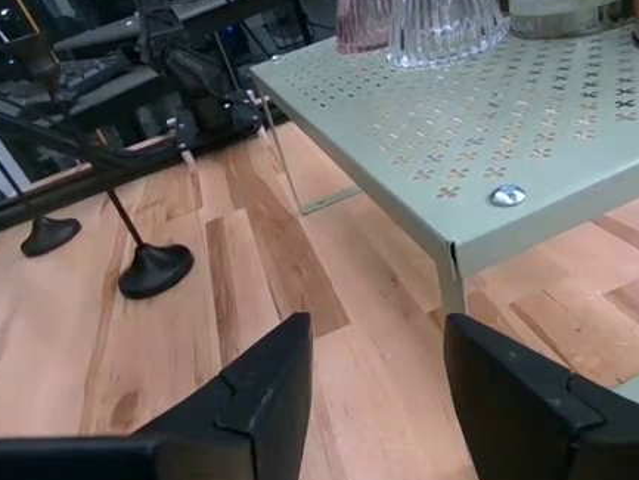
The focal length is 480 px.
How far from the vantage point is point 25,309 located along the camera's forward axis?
459 millimetres

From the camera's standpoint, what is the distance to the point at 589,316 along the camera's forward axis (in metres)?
0.26

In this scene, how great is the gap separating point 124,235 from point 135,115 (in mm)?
587

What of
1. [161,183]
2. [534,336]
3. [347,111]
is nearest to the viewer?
[347,111]

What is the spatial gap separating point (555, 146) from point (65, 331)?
40.1 centimetres

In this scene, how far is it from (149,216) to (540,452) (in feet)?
1.78

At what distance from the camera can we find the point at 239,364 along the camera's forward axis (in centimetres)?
7.9

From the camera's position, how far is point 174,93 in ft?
2.27

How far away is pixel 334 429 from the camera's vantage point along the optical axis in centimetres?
24.7

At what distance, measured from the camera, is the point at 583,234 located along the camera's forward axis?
0.31 meters

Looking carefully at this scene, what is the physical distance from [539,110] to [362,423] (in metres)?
0.17

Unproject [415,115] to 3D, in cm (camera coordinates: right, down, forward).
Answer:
(4.1, -5.2, 20.1)

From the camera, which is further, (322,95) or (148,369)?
(148,369)

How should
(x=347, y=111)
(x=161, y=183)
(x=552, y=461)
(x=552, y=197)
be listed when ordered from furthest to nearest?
1. (x=161, y=183)
2. (x=347, y=111)
3. (x=552, y=197)
4. (x=552, y=461)

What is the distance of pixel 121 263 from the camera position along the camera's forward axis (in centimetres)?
47.8

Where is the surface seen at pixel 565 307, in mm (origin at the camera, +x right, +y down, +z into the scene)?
(142, 39, 266)

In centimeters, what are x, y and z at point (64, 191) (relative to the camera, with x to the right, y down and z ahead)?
(-35.3, -6.7, 67.7)

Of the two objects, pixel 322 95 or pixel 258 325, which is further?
pixel 258 325

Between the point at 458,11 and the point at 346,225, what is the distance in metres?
0.20

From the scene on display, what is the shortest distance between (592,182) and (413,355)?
168 millimetres

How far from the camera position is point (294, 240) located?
0.42 m

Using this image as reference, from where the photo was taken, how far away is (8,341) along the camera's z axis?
41.8 centimetres
